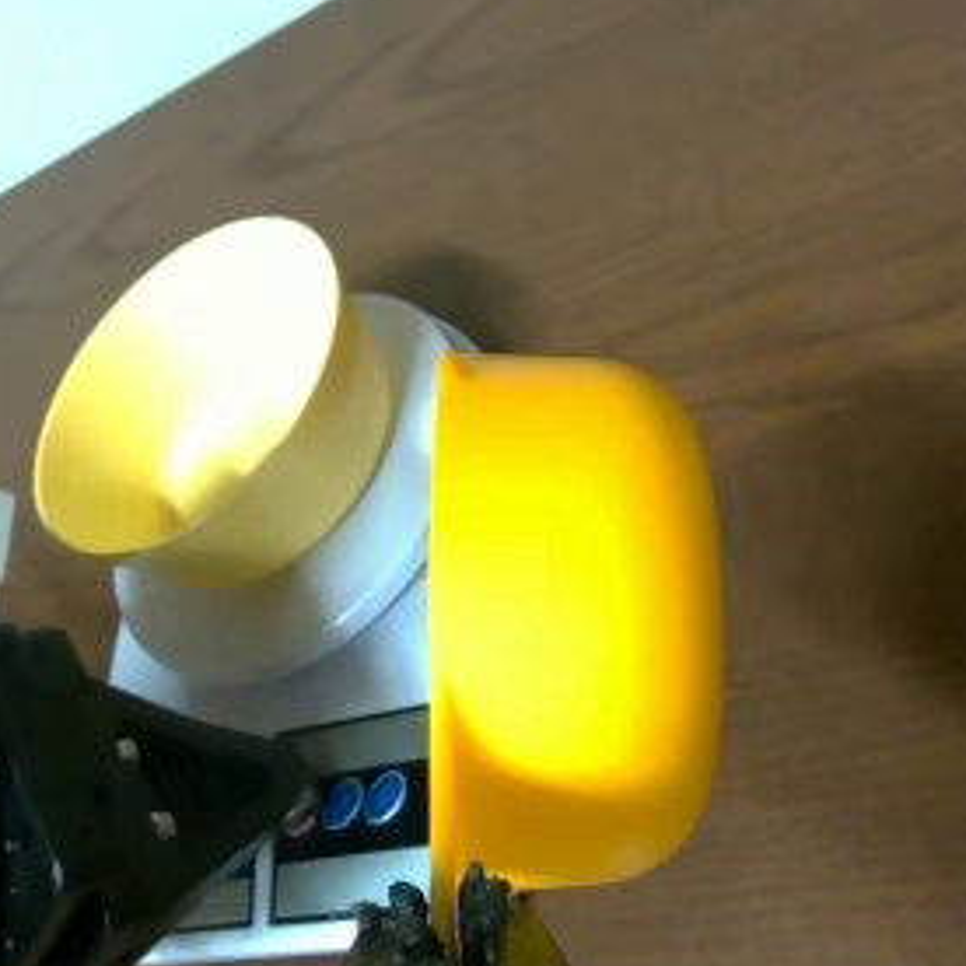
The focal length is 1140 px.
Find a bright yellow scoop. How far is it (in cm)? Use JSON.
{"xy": [575, 512], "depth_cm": 11.1}
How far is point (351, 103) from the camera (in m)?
0.52
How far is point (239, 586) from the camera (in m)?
0.35
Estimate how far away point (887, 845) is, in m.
0.25
